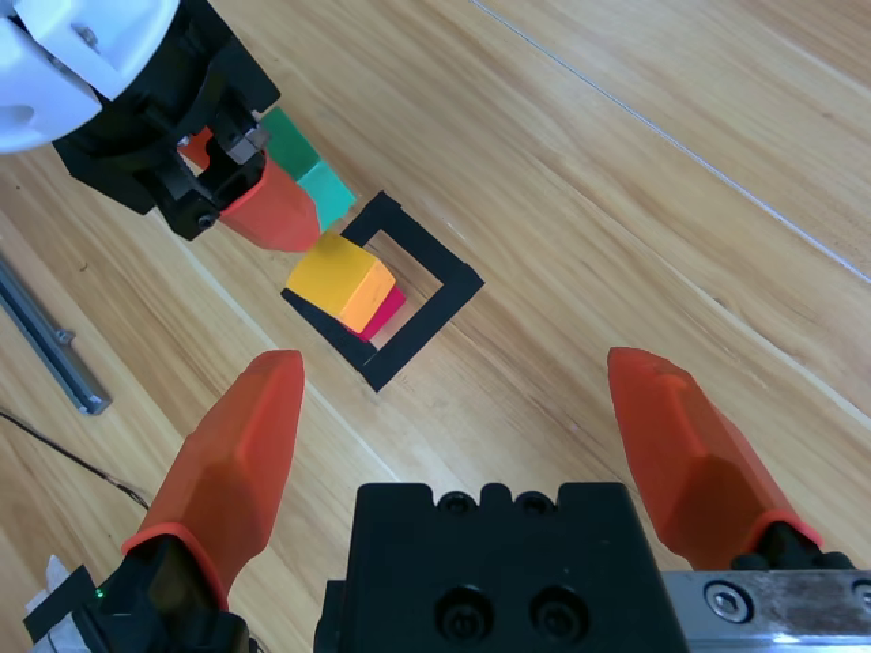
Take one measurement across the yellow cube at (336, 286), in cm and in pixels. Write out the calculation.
True size ≈ 3.8 cm
Endpoints: (322, 309), (362, 249)
Size in the image = √((362 − 322)² + (309 − 249)²) = 72 px
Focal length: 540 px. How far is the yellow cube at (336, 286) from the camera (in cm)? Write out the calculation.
Distance from the camera = focal length × true size ÷ size in the image = 540 × 3.8 ÷ 72 = 28.5 cm
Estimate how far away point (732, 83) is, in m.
0.351
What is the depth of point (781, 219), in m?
0.331
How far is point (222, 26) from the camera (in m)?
0.155
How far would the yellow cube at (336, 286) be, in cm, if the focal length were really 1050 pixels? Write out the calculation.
Distance from the camera = focal length × true size ÷ size in the image = 1050 × 3.8 ÷ 72 = 55.4 cm
